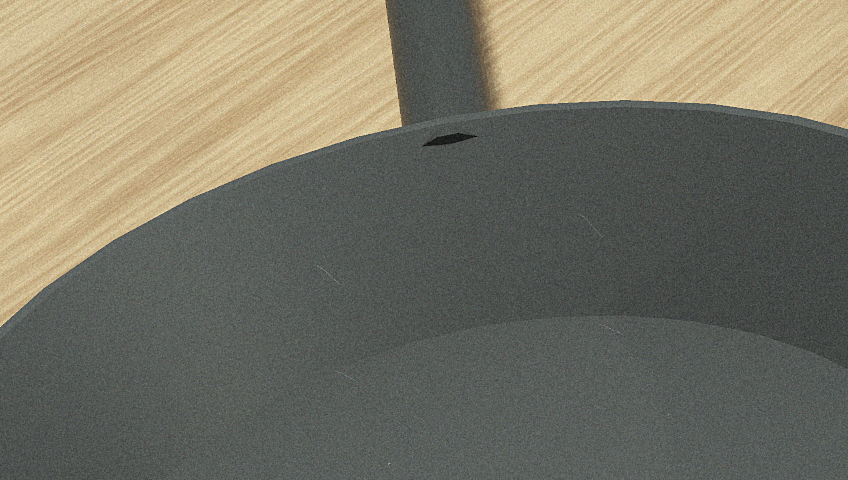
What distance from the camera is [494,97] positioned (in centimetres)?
66.7

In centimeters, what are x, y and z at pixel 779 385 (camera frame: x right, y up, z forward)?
(7.6, -3.1, 53.2)

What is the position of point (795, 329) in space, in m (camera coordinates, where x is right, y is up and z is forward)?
(0.082, -0.020, 0.543)

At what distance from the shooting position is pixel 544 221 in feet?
1.863

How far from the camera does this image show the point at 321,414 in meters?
0.552

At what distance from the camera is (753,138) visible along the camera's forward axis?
54.8 centimetres

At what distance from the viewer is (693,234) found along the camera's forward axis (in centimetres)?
55.7

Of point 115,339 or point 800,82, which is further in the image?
point 800,82

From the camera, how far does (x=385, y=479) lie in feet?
1.735

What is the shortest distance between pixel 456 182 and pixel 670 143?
5.0cm

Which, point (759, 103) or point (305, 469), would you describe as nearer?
point (305, 469)

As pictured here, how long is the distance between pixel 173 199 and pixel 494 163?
11.7cm

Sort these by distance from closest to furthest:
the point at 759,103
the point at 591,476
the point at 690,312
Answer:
the point at 591,476
the point at 690,312
the point at 759,103

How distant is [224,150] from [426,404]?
145mm

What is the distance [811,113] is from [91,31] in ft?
0.754

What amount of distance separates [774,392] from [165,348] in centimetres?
13.4

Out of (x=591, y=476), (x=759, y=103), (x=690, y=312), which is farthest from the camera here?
(x=759, y=103)

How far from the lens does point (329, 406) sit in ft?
1.819

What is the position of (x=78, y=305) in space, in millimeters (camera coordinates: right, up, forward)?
(-75, -14, 540)

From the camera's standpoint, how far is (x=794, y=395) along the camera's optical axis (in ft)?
1.734

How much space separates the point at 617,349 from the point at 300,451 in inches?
2.94

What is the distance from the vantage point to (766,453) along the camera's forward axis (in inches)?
20.23

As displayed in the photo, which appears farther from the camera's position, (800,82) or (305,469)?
(800,82)
